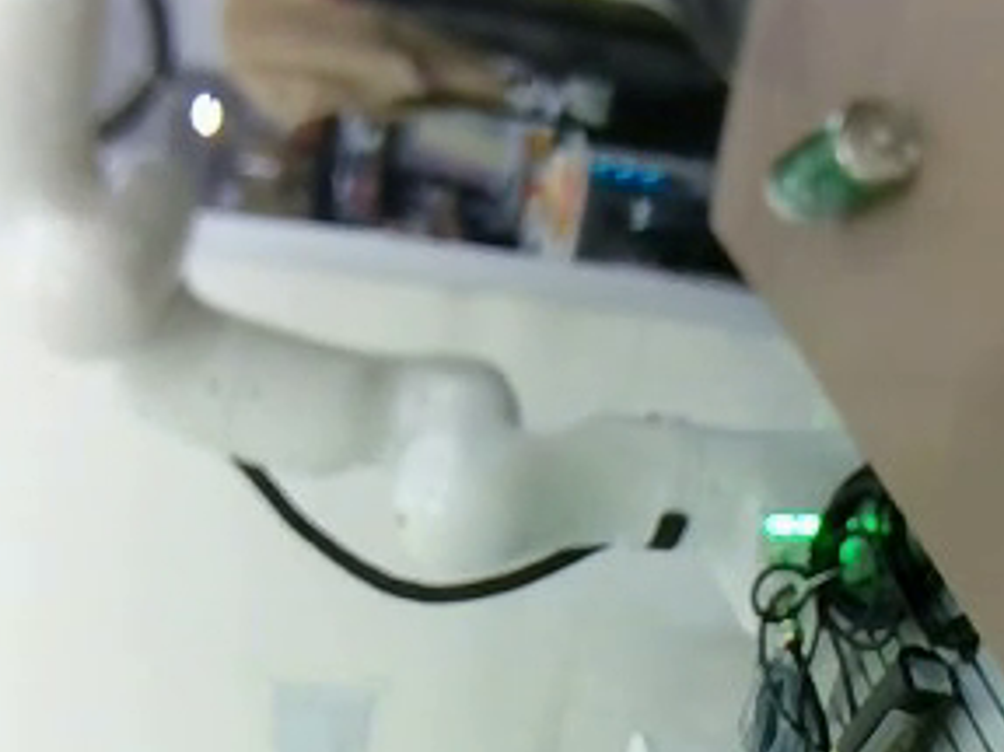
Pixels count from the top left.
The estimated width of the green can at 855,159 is 56 mm.
